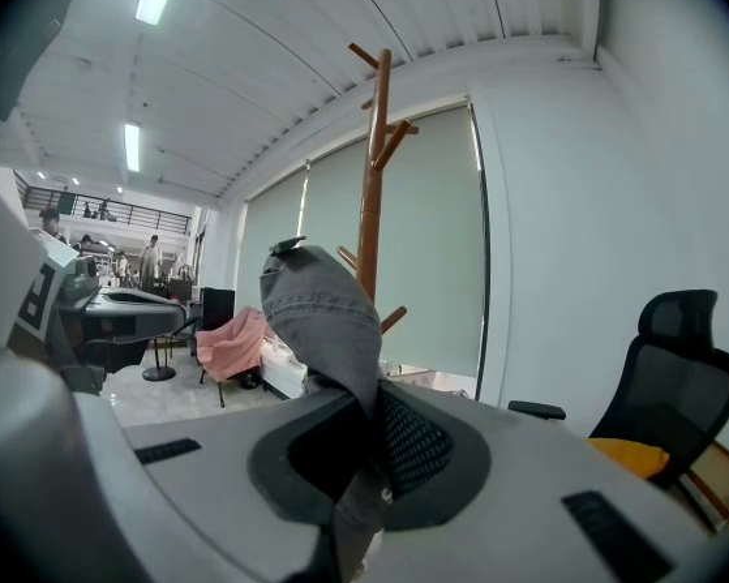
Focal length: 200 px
What distance is the spot at (348, 217) from the camera at? Reply in plain English.
Estimated at 172 centimeters.
From the camera, how far is the spot at (481, 170)? Reply in plain English.
About 107 centimeters.
At what distance from the camera does the spot at (428, 151) appear? Reply in plain English.
129 centimeters.
What's the distance to the spot at (224, 333) from the camera position? Reply in plain English.
Maybe 213 centimeters.
